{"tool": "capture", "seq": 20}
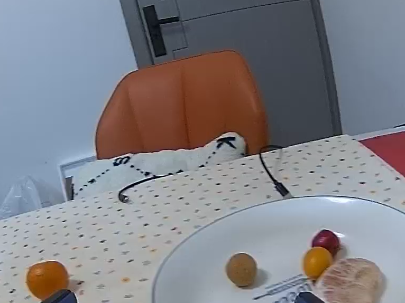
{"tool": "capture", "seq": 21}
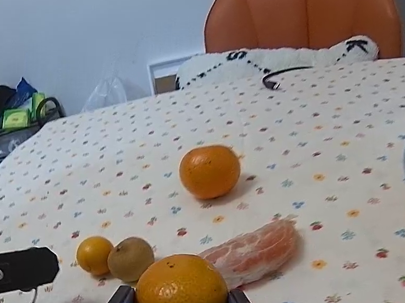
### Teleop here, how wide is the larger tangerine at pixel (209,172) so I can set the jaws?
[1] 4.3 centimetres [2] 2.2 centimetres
[1] 4.3 centimetres

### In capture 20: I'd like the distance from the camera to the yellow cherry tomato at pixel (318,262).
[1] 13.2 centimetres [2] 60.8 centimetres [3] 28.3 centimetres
[3] 28.3 centimetres

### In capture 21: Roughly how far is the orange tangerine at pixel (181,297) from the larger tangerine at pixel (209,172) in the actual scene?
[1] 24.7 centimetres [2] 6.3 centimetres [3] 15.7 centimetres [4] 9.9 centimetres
[3] 15.7 centimetres

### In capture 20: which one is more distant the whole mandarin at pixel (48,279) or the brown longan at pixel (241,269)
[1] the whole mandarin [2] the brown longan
[1] the whole mandarin

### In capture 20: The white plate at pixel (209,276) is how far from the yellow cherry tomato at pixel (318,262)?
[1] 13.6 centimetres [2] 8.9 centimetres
[2] 8.9 centimetres

